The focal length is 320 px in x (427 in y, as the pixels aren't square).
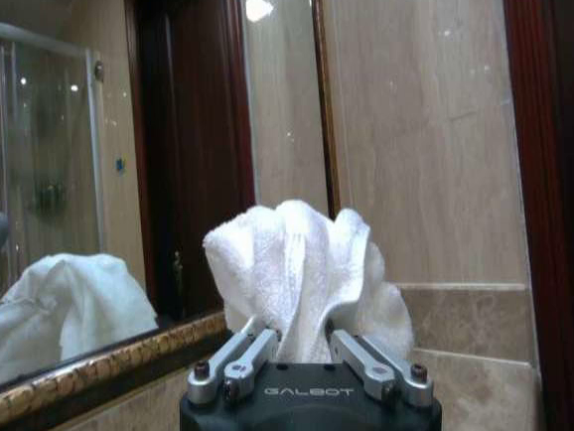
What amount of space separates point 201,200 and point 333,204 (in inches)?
32.59

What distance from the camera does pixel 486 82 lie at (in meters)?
0.71

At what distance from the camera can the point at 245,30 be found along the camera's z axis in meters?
1.16

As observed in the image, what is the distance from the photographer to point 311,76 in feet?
3.27

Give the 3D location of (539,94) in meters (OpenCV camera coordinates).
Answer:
(0.489, -0.175, 0.633)

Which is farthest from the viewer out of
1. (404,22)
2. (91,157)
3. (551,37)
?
(91,157)

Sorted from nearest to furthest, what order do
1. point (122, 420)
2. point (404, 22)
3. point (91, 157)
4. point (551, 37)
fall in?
point (122, 420)
point (551, 37)
point (404, 22)
point (91, 157)

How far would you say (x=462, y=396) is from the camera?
0.59m

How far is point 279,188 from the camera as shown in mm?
1069

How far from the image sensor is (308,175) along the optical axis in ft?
3.29

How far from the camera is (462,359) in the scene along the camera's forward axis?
717 millimetres

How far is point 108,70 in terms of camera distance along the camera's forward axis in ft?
5.91

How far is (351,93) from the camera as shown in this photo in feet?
3.01

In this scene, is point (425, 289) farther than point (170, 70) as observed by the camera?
No

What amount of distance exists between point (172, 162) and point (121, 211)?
0.39 m

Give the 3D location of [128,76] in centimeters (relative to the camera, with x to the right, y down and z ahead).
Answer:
(-81.5, -53.3, 164.4)

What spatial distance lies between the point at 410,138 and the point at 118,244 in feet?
5.07

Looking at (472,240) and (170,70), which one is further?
(170,70)

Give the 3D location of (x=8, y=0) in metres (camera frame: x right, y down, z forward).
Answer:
(-1.663, -0.962, 1.906)

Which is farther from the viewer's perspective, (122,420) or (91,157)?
(91,157)

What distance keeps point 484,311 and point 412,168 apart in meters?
0.29

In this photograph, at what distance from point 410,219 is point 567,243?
0.982ft

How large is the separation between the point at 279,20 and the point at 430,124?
1.850 feet
